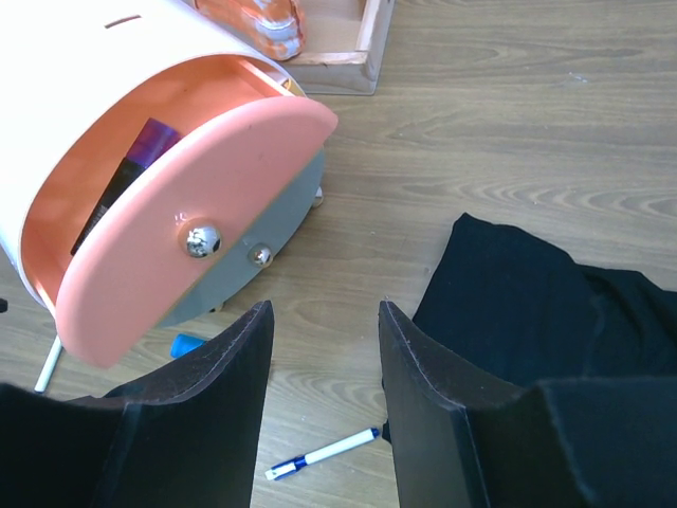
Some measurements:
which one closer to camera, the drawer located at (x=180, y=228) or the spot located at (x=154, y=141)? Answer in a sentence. It looks like the drawer is nearer.
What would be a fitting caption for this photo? Open pink drawer above a wood-look surface
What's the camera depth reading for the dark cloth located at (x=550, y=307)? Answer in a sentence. That's 34.8 cm.
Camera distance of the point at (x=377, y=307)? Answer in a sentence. It's roughly 40.6 cm from the lens.
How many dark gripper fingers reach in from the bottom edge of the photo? Two gripper fingers reach in from the bottom edge.
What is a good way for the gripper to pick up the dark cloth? Pinch a raised fold or an edge of the fabric and lift it slowly.
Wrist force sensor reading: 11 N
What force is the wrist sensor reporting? 11 N
